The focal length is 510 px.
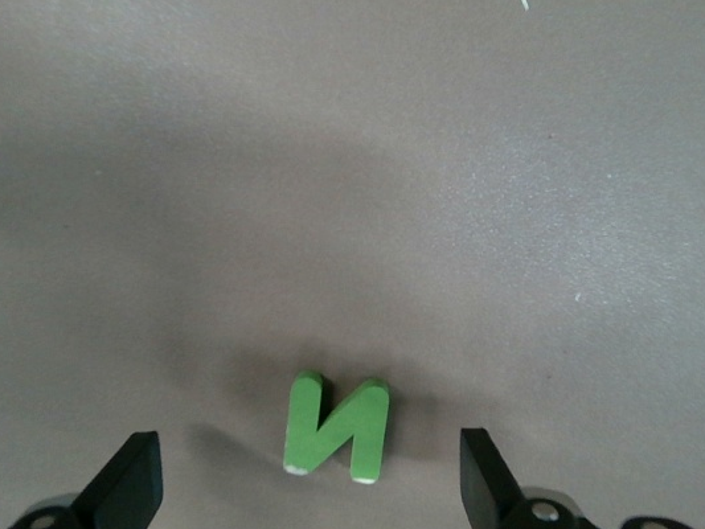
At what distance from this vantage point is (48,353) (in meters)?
0.16

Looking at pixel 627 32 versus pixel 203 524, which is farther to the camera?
pixel 203 524

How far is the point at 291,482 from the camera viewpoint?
16.2 cm

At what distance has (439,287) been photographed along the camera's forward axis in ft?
0.50

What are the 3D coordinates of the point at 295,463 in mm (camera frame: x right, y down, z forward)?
(-17, 60, 155)

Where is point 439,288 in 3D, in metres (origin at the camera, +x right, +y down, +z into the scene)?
(0.026, 0.007, 0.152)

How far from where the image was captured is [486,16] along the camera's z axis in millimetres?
141

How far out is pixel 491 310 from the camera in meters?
0.15

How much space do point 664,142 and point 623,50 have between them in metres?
0.03

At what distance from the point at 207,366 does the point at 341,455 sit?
0.05m

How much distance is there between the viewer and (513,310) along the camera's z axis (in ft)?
0.50

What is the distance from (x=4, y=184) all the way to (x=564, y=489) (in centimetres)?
19.5

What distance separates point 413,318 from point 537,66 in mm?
80

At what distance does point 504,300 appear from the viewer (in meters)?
0.15

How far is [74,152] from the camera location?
0.487 feet

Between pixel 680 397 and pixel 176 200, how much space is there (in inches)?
6.39

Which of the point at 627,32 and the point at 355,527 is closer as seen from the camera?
the point at 627,32

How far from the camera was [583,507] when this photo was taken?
161 millimetres

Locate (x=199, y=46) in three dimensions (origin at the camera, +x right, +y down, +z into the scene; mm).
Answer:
(-44, -62, 143)

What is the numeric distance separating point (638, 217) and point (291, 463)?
0.12 metres
